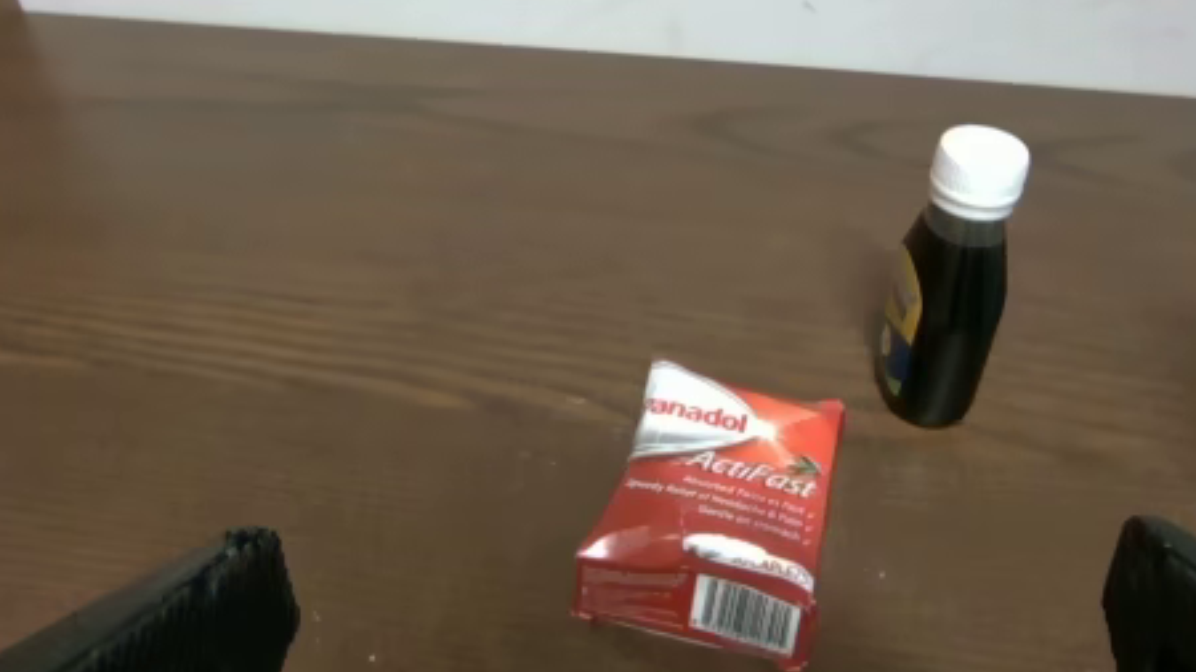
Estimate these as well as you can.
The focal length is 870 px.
- the bottle, width
Tell me briefly.
- A grasp on the bottle requires a jaw opening of about 1.4 inches.
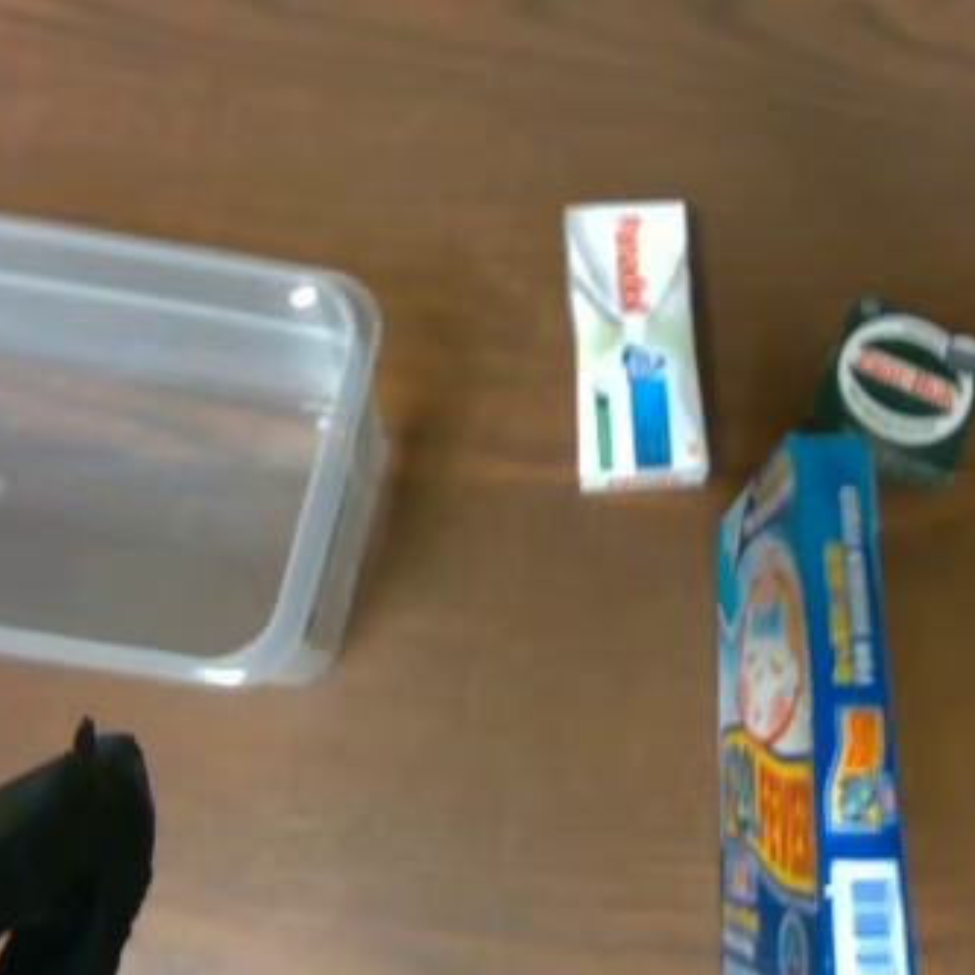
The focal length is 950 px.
- the white box at (642, 446), width
Tell me briefly.
- A grasp on the white box at (642, 446) requires a jaw opening of about 1.8 inches.
